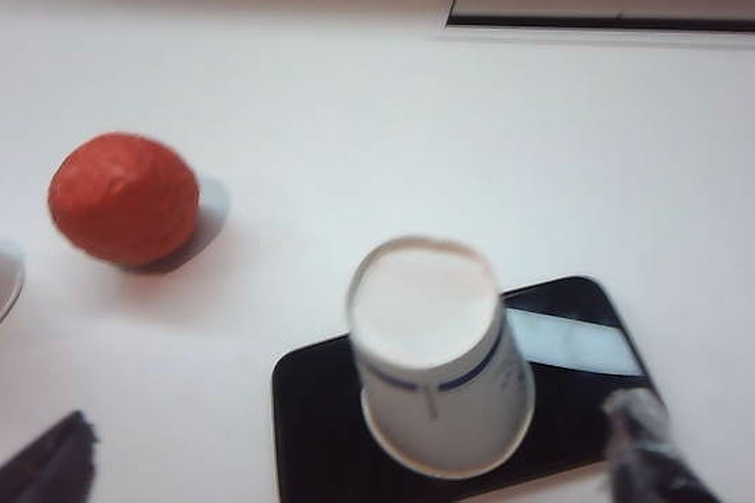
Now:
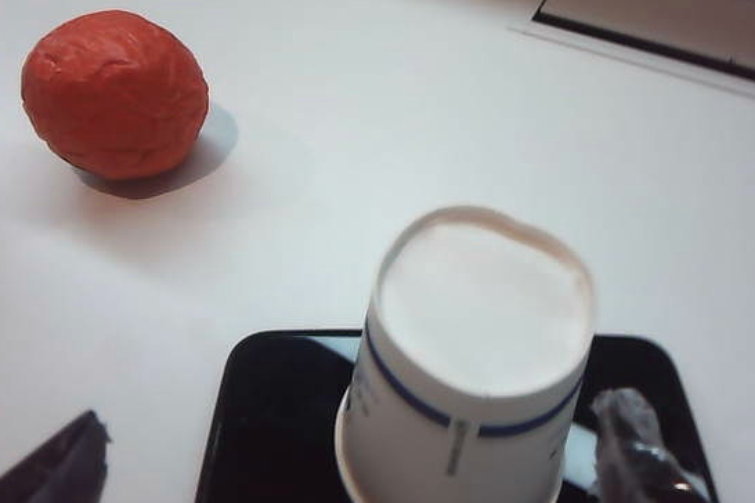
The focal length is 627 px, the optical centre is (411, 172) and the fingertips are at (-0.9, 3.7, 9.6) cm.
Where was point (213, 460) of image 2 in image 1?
[282, 451]
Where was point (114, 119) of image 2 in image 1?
[131, 222]
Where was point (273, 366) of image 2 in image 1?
[306, 373]
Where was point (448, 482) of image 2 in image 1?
[437, 423]
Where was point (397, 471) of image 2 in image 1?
[403, 425]
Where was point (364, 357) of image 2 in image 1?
[356, 358]
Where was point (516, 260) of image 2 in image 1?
[439, 267]
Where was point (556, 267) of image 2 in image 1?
[467, 264]
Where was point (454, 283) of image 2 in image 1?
[399, 296]
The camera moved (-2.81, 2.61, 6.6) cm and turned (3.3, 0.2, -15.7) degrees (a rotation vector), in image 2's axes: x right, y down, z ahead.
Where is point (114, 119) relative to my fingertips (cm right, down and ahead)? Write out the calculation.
Same point in image 1: (131, 222)
Lens distortion: small
Without the rotation = (131, 222) rotated by (-3.3, -0.2, 15.7) degrees = (120, 180)
Disparity in y = 180 - 119 = 61 px
Pixels from centre = 180 - 172 = 8 px
Depth = (focal length * move down - pixels from centre * move ahead) / disparity = (627 * 2.61 - 8 * 6.6) / 61 = (1636.47 - 52.8) / 61 = 1583.67 / 61 = 26.0 cm
Right of the camera = (x - centre x) * depth / focal length = (114 - 411) * 26.0 / 627 = -12.3 cm
Down from the camera = (y - centre y) * depth / focal length = (119 - 172) * 26.0 / 627 = -2.2 cm
From the fingertips = (right, down, depth) - fingertips = (-12.3, -2.2, 26.0) - (-0.9, 3.7, 9.6) = (-11.4, -5.9, 16.4) cm
Between the fingers? no
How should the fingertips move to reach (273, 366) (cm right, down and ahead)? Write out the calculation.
Same point in image 1: (306, 373)
Lens distortion: small, but the point shifts too little to triangulate reliably
Depth by eye ~ 22.5 cm
Right of the camera = (x - centre x) * depth / focal length = (273 - 411) * 22.5 / 627 = -5.0 cm
Down from the camera = (y - centre y) * depth / focal length = (366 - 172) * 22.5 / 627 = 7.0 cm
From the fingertips = (right, down, depth) - fingertips = (-5.0, 7.0, 22.5) - (-0.9, 3.7, 9.6) = (-4.1, 3.3, 12.9) cm
Between the fingers? no
